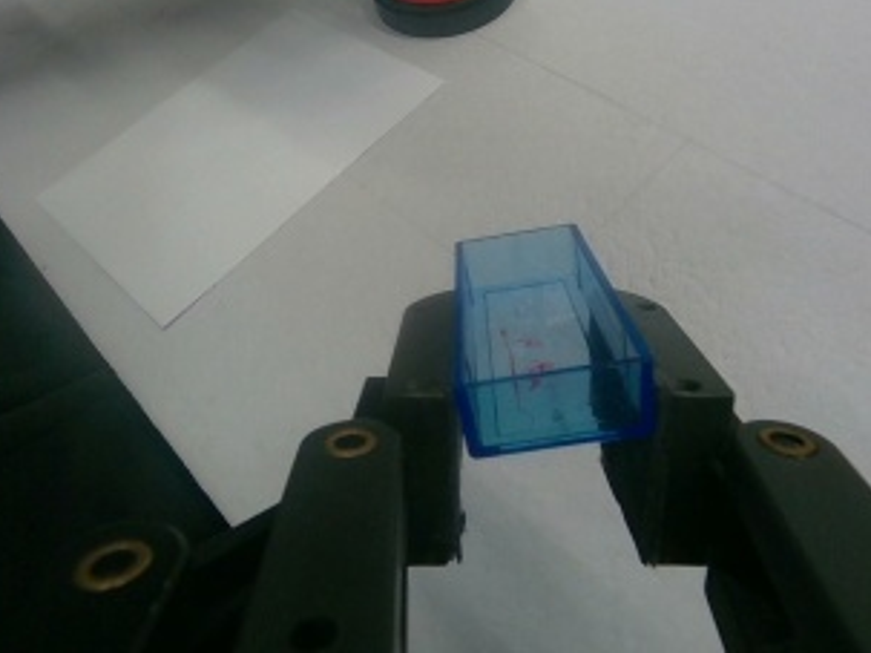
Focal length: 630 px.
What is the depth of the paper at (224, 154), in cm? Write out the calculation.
True size ~ 14.5 cm
Edges: (100, 264), (352, 42)
Apparent size = sqrt((352 - 100)**2 + (264 - 42)**2) = 336 px
Depth = focal length * true size / apparent size = 630 * 14.5 / 336 = 27.2 cm
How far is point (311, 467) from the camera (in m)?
0.067
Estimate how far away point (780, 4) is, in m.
0.261
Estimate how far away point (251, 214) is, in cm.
24.1
